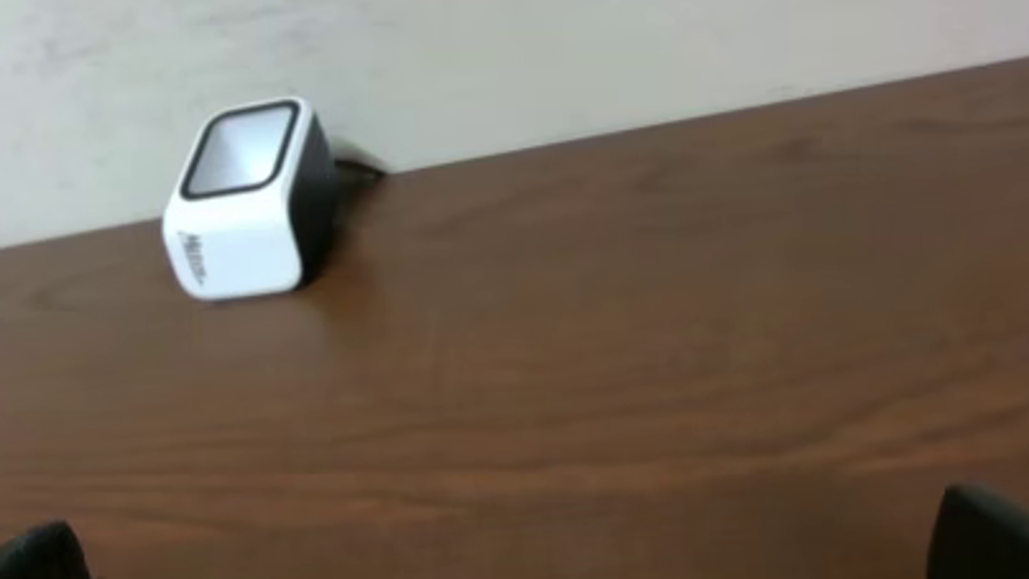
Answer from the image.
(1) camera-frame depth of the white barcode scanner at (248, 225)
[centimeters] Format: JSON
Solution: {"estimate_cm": 49.5}
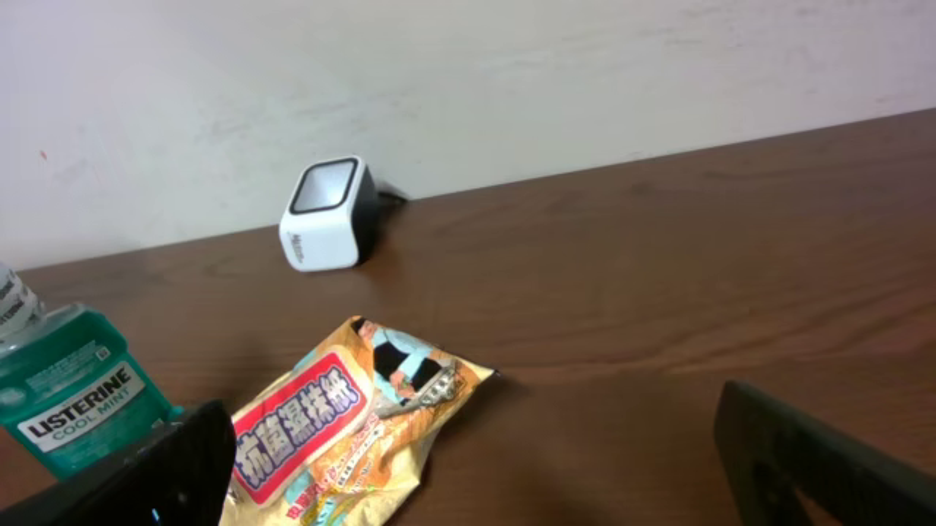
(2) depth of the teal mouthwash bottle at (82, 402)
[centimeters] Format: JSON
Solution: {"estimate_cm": 26.6}
